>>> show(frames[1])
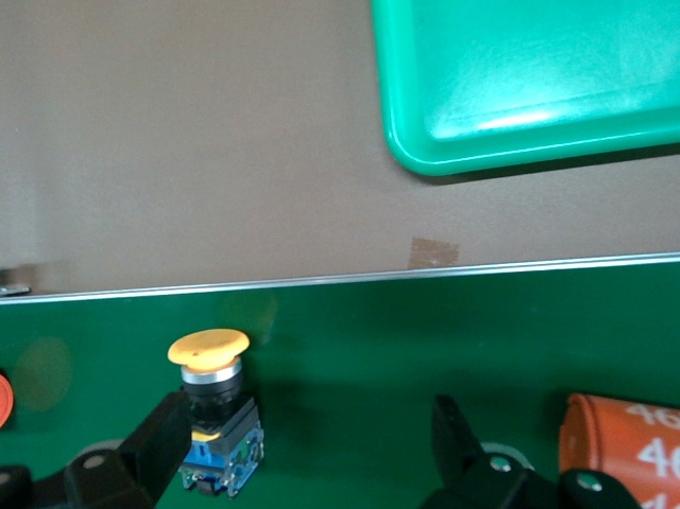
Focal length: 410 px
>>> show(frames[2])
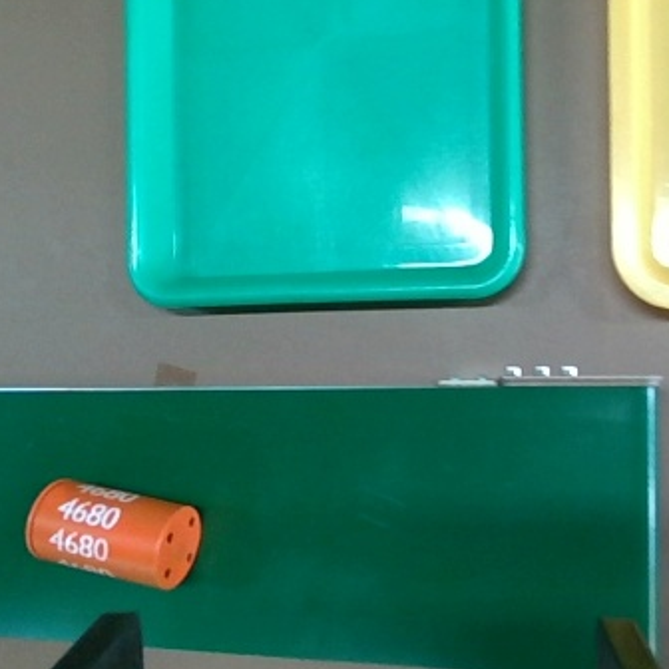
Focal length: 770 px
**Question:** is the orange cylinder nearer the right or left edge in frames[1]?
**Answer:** right

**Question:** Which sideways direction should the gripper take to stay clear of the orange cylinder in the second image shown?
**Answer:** right

